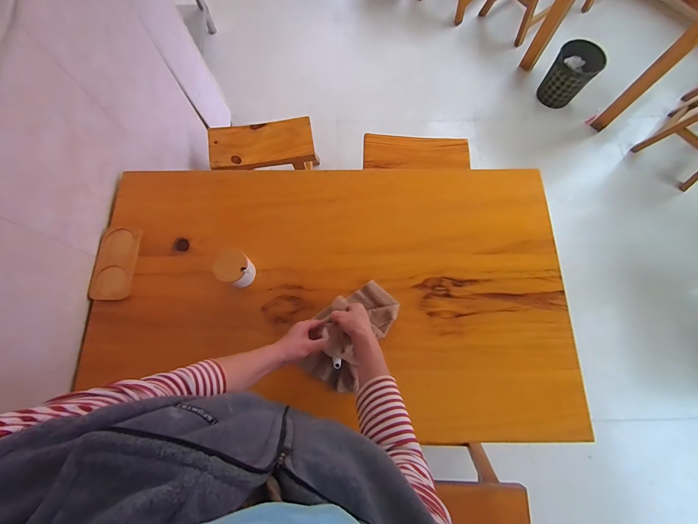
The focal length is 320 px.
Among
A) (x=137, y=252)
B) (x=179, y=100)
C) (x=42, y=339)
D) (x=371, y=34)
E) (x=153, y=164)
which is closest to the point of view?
(x=42, y=339)

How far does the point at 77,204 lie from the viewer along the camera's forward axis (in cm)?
77.6

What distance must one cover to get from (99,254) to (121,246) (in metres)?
0.06

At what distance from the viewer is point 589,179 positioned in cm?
194.9

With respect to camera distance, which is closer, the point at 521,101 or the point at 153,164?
the point at 153,164

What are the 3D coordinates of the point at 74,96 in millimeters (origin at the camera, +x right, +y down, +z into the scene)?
(-673, -407, 787)

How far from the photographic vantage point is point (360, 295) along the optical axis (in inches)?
31.53

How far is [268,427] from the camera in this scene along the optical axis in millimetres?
328

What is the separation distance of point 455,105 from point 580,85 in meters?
0.64

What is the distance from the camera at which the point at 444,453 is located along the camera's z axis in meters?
1.31

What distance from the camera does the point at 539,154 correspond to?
197.5 cm

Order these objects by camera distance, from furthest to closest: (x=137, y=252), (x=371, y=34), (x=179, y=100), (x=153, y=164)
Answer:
(x=371, y=34), (x=179, y=100), (x=153, y=164), (x=137, y=252)

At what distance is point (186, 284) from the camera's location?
0.83m

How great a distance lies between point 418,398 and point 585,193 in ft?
6.30

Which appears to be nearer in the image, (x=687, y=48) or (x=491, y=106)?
(x=687, y=48)

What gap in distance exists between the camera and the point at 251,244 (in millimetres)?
831

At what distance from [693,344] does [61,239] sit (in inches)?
104.05

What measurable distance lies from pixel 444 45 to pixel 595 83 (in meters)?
0.92

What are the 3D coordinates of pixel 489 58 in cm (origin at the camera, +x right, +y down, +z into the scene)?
(89.4, -129.7, 204.1)

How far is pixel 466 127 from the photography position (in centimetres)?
184.6

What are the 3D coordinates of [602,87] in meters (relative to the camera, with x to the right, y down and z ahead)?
(1.460, -1.003, 1.843)

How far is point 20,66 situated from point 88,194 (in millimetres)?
277

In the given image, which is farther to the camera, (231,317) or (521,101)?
(521,101)
